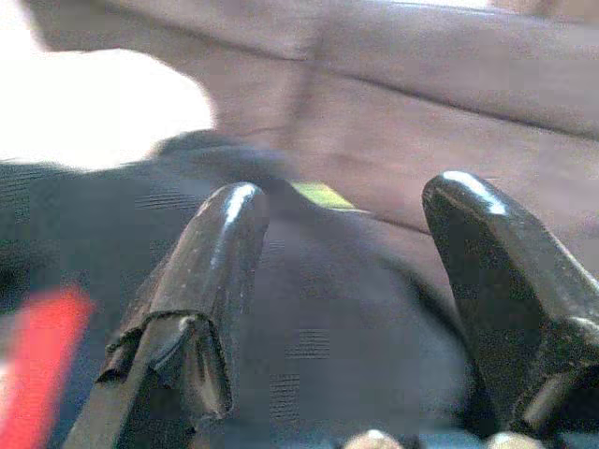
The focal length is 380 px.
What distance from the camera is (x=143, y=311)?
62 millimetres

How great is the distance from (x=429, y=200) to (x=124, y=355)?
0.259 feet

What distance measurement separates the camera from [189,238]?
0.232ft

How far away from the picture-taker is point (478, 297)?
2.90 inches

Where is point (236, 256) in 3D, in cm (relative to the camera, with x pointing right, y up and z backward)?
(-1.2, -0.7, -7.0)

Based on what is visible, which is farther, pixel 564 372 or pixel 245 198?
pixel 245 198

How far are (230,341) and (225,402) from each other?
1.2 cm

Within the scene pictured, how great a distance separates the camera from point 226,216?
7.6 centimetres

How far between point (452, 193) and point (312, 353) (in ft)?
0.189

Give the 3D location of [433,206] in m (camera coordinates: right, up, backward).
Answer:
(0.034, 0.003, -0.096)

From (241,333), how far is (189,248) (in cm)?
1.9

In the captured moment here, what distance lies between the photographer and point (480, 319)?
0.241 feet

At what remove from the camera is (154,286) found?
0.211 ft

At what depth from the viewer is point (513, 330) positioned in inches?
2.51

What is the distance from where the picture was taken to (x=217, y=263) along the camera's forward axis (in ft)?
0.213

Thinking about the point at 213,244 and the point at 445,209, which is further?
the point at 445,209

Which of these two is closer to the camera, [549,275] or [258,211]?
[549,275]

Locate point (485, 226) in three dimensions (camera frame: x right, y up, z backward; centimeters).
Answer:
(3.5, -0.2, -7.2)

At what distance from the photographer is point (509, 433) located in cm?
6.2
